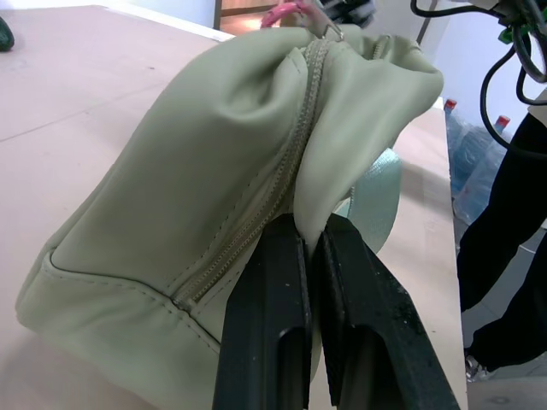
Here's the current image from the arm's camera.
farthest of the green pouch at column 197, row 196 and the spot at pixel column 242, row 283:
green pouch at column 197, row 196
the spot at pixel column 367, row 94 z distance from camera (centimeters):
9.1
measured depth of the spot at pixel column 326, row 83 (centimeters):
9.1
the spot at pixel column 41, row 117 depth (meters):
0.315
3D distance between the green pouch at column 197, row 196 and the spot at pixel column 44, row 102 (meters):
0.346
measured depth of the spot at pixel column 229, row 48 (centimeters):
9.3
